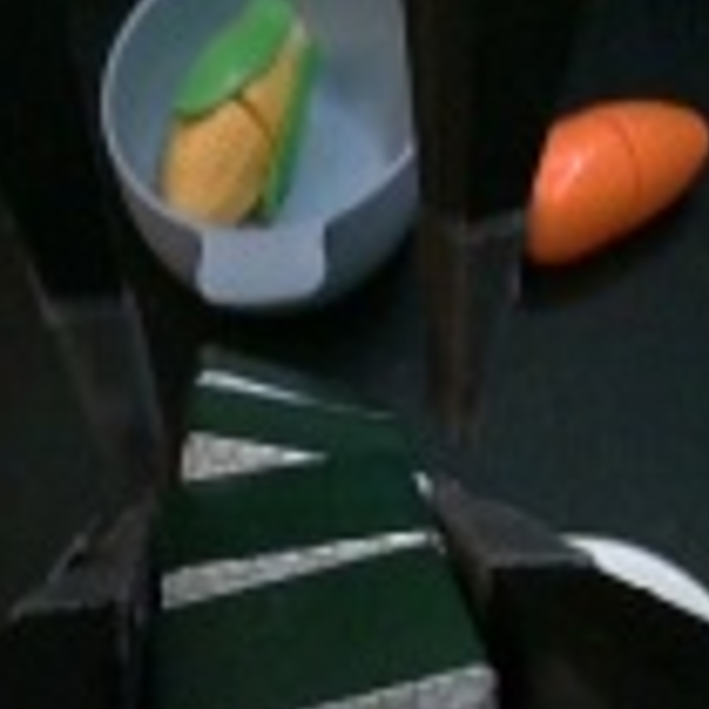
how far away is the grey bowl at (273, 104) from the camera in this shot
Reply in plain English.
The grey bowl at (273, 104) has a depth from the camera of 0.412 m.
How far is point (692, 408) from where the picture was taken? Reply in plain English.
The photo places point (692, 408) at a depth of 0.376 m.
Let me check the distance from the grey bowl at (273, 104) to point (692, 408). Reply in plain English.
The direct distance between the grey bowl at (273, 104) and point (692, 408) works out to 0.174 m.
